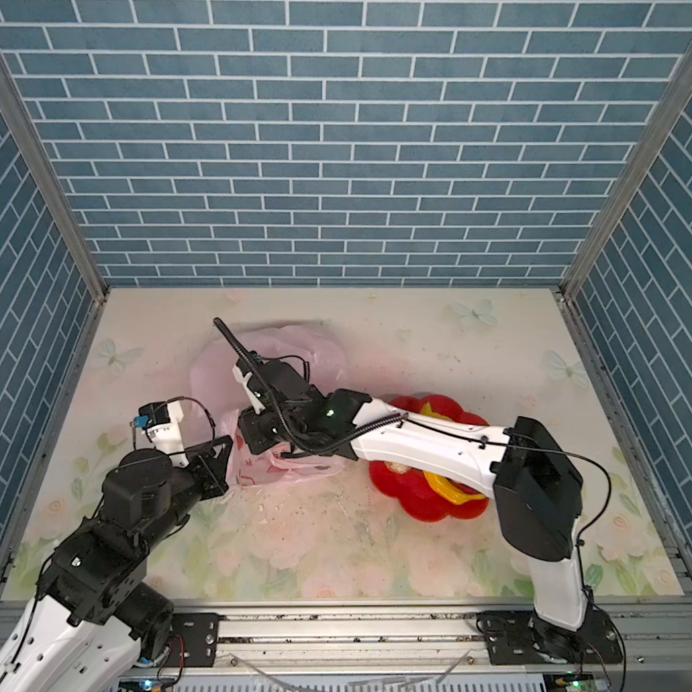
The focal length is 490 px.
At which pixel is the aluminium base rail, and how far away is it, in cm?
(419, 648), 75.1 cm
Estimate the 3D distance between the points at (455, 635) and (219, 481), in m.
0.463
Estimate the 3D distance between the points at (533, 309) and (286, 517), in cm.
78.9
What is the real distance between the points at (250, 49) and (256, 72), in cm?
3.9
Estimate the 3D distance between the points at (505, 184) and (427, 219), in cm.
17.6
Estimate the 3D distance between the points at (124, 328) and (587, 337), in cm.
111.1
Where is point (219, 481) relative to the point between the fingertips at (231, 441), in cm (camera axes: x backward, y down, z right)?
10.4, 2.9, 0.3
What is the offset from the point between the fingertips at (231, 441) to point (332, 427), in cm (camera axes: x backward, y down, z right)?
11.3, -4.2, 14.7
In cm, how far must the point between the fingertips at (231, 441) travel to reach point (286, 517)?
22.9
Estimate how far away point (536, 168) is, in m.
1.019
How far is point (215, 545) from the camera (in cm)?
84.7
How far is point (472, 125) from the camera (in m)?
0.947
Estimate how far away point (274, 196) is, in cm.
107.0
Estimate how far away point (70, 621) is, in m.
0.482
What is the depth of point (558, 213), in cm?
111.2
